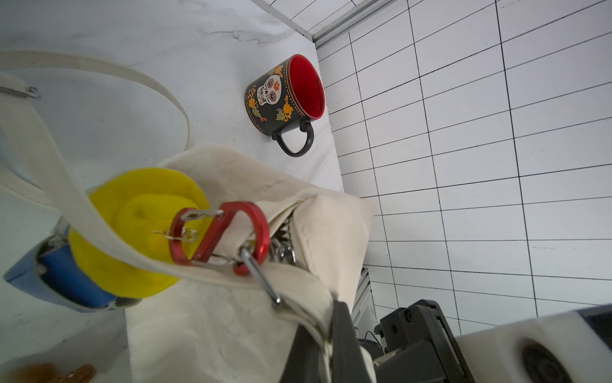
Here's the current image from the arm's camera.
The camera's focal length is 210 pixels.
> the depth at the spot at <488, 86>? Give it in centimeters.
roughly 48 centimeters
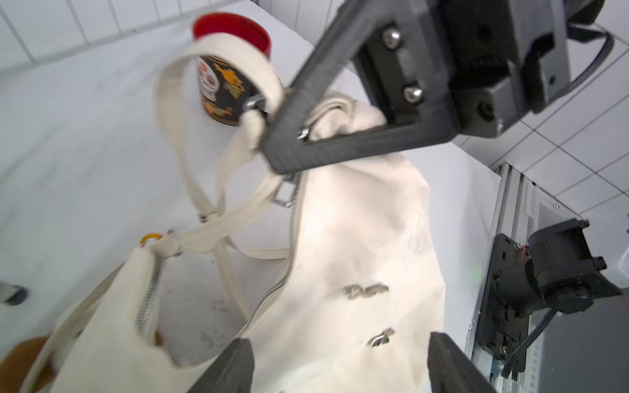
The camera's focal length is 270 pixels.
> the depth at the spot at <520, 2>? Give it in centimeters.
roughly 7 centimeters
